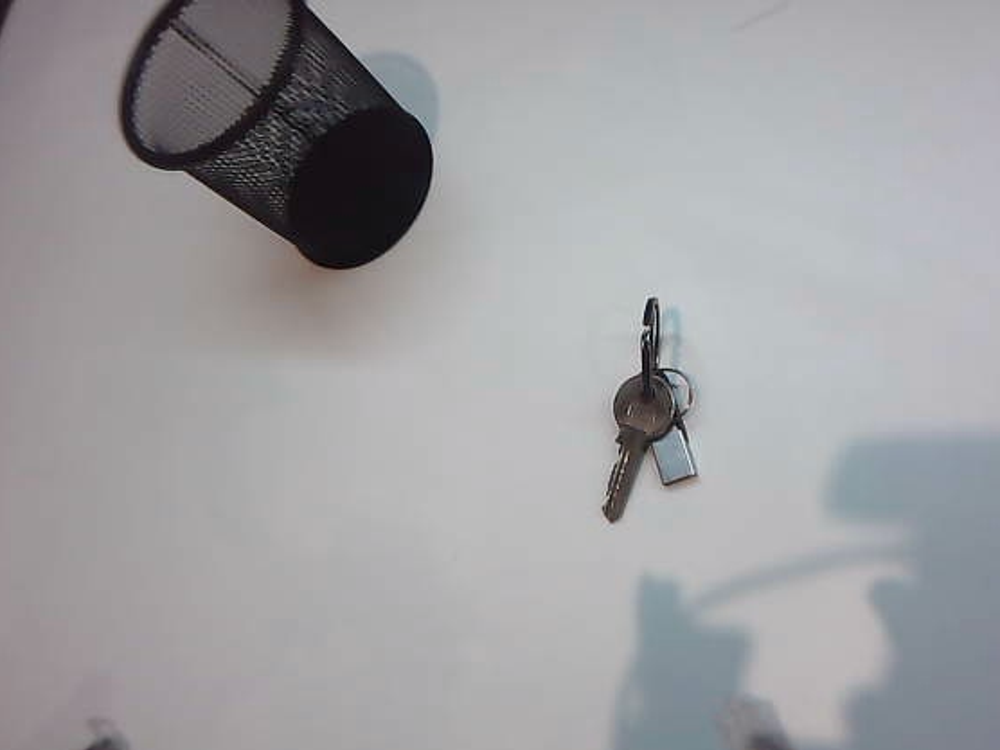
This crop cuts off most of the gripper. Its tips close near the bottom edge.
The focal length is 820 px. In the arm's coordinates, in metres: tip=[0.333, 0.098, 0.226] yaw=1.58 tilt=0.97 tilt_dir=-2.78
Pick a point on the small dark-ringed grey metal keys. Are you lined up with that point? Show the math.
Small dark-ringed grey metal keys: pixel (646, 418)
Spot straight below the gripper: (760, 734)
Offset right in the picture: about -0.028 m
Offset up in the picture: about 0.104 m
Picture right, in the arm's axes = (cos(yaw), sin(yaw)) = (cos(1.58), sin(1.58)) = (-0.009, 1.000)
Picture up, in the arm's axes = (-sin(yaw), cos(yaw)) = (-1.000, -0.009)
Move = offset right * picture right + offset up * picture up = -0.028 * (-0.009, 1.000) + 0.104 * (-1.000, -0.009) = (-0.104, -0.029) m
Goal = tip + move = (0.333, 0.098) + (-0.104, -0.029) = (0.229, 0.069) m
Distance to move = sqrt((-0.104)^2 + (-0.029)^2) = 0.108 m
Lined up (within 0.02 m)? 0.108 >= 0.02, so no
